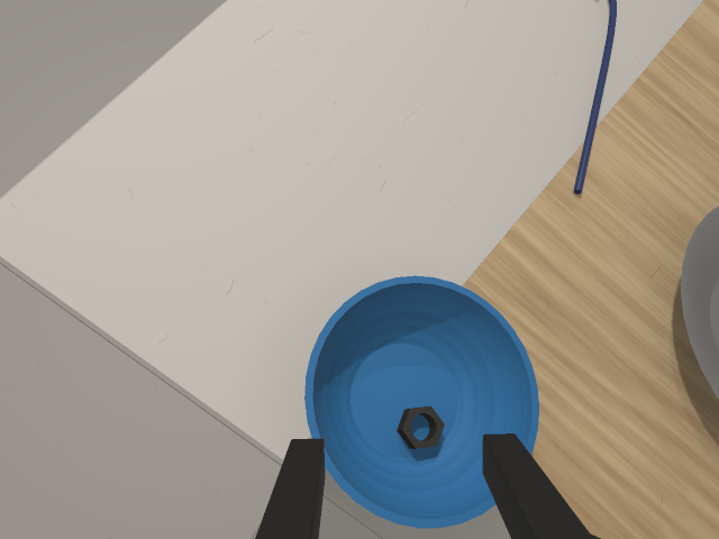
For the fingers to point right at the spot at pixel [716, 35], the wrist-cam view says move up.
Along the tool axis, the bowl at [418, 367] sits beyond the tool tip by 102 mm.
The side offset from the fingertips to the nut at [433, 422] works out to 21 mm to the right.
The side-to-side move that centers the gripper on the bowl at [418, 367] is 16 mm to the right.
